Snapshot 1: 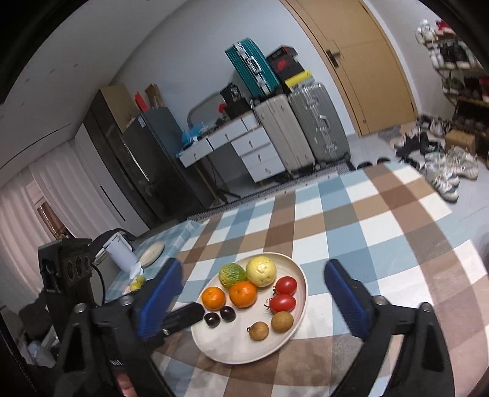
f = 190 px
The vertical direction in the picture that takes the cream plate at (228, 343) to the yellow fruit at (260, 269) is up.
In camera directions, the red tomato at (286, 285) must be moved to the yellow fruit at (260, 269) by 0.04 meters to the left, 0.02 meters up and 0.03 meters forward.
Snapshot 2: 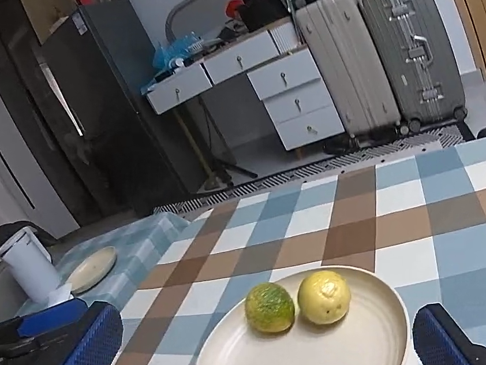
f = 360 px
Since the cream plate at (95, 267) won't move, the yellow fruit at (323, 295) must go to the left in the image to meet it.
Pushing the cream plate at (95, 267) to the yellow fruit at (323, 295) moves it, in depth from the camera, closer
